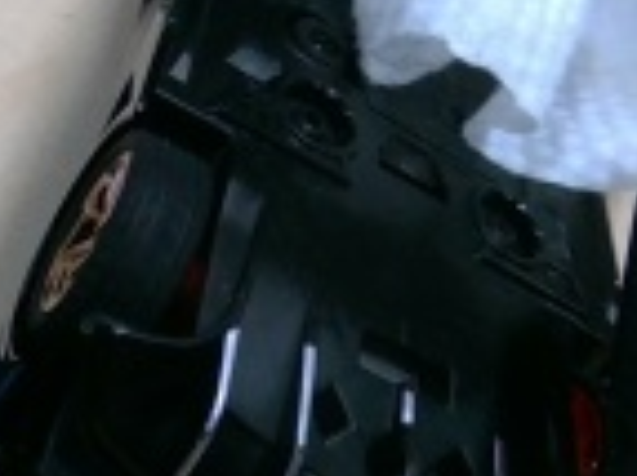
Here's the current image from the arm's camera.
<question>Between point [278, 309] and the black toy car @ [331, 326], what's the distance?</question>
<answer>0.5 cm</answer>
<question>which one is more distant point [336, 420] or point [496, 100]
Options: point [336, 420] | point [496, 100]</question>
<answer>point [496, 100]</answer>
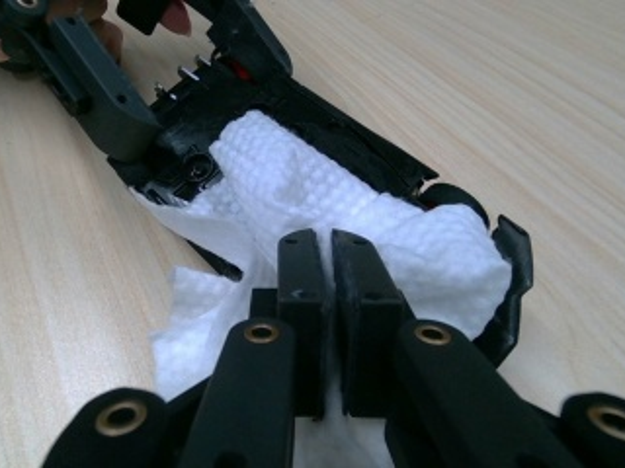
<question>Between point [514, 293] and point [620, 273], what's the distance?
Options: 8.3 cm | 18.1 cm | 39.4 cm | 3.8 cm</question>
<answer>8.3 cm</answer>
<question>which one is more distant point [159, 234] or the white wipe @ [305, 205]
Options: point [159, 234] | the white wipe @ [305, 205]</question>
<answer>point [159, 234]</answer>
